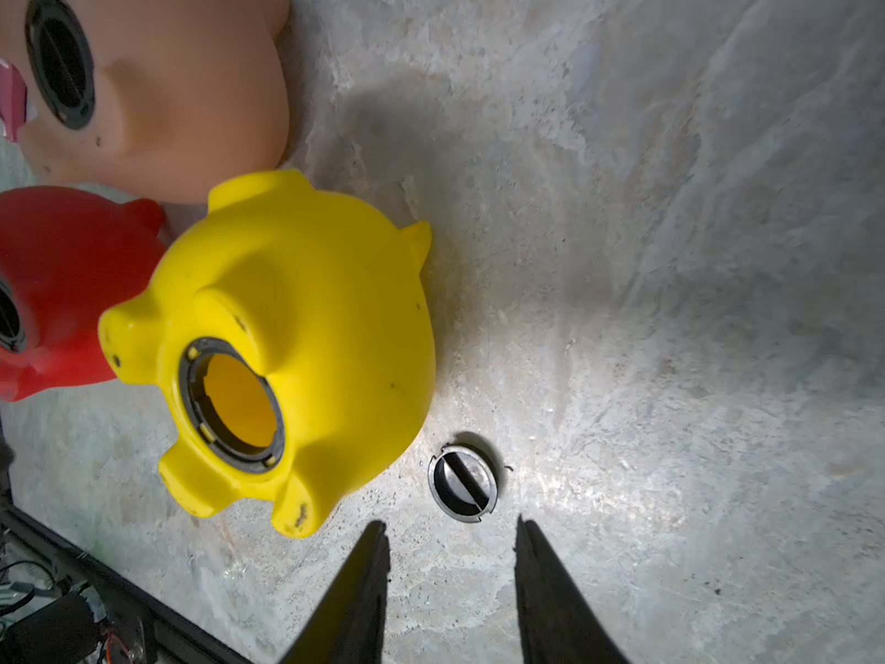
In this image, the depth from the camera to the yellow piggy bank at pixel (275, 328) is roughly 10.2cm.
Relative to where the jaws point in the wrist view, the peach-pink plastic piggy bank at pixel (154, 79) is 10.3cm up.
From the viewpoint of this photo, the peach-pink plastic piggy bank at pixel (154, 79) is 13.8cm away.
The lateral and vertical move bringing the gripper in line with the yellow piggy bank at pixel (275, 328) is 4.6cm to the left and 4.2cm up.
